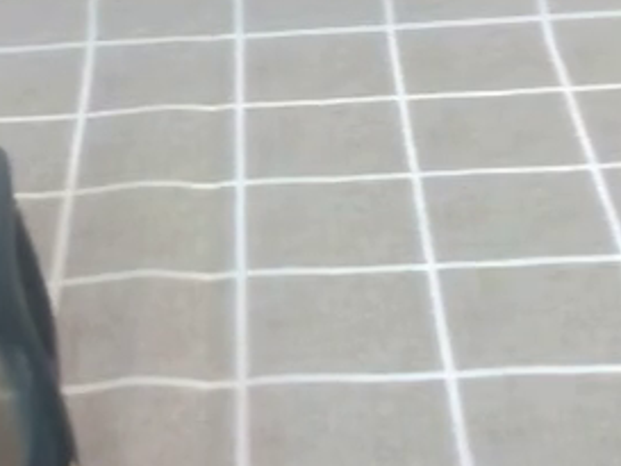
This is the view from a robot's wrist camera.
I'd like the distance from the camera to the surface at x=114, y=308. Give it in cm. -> 34.7 centimetres, roughly.
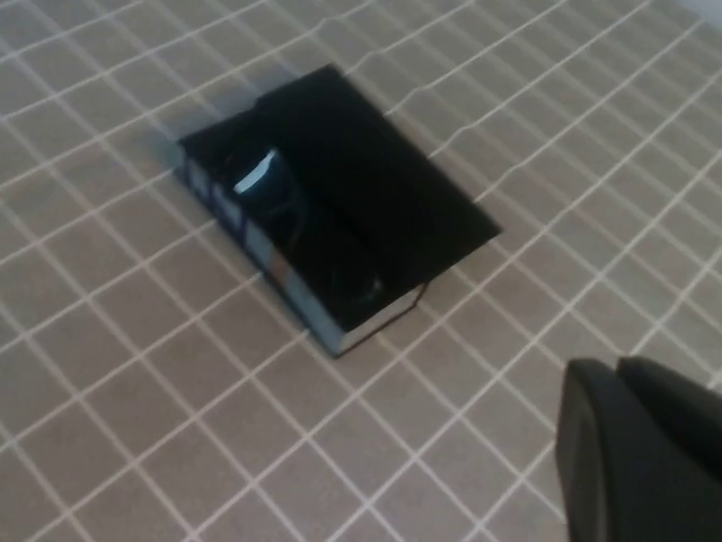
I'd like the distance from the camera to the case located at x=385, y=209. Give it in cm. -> 41.4 centimetres, roughly.
